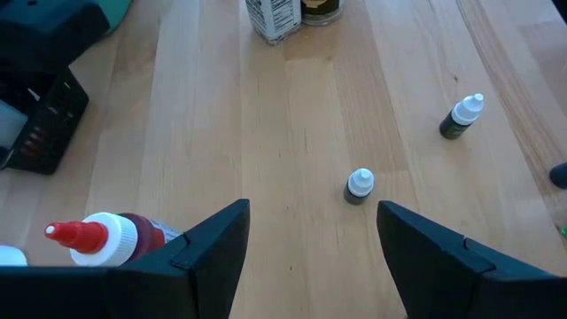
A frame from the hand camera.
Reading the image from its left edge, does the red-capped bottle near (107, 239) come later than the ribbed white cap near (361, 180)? No
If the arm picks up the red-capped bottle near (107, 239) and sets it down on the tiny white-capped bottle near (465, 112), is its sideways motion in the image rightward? Yes
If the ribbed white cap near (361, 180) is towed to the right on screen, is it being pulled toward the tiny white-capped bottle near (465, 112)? Yes
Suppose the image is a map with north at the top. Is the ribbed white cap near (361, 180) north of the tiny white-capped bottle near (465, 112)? No
